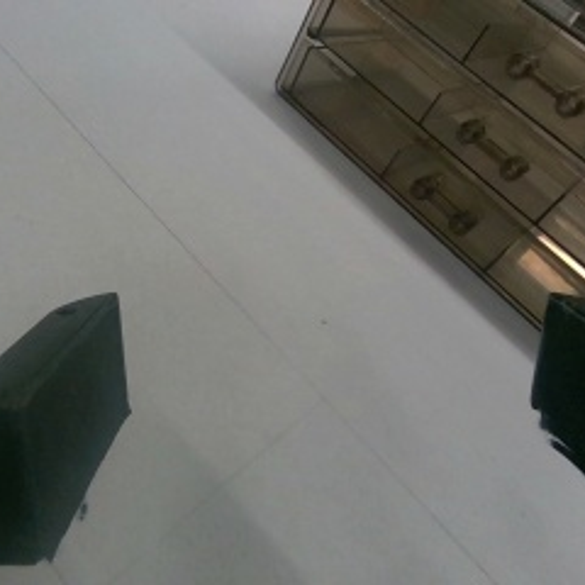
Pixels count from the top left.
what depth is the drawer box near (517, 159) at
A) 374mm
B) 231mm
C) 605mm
B)
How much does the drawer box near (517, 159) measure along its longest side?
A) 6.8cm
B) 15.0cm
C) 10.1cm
A)
